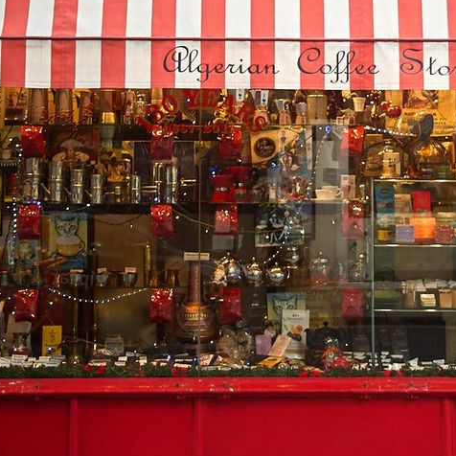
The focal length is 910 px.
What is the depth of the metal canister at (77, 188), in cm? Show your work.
Opposite edges: (77, 168), (77, 204)
Real size ≈ 28.1 cm
Apparent size = 204 - 168 = 36 px
Depth = focal length × real size / apparent size = 910 × 28.1 / 36 = 710.3 cm
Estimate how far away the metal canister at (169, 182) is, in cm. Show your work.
Opposite edges: (171, 162), (170, 203)
Real size ≈ 32.4 cm
Apparent size = √((171 - 170)² + (203 - 162)²) = 41 px
Depth = focal length × real size / apparent size = 910 × 32.4 / 41 = 719.1 cm
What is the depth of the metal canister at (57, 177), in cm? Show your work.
Opposite edges: (56, 159), (56, 202)
Real size ≈ 33.4 cm
Apparent size = 202 - 159 = 43 px
Depth = focal length × real size / apparent size = 910 × 33.4 / 43 = 706.8 cm
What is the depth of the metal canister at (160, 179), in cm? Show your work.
Opposite edges: (161, 160), (162, 202)
Real size ≈ 32.9 cm
Apparent size = √((162 - 161)² + (202 - 160)²) = 42 px
Depth = focal length × real size / apparent size = 910 × 32.9 / 42 = 712.8 cm
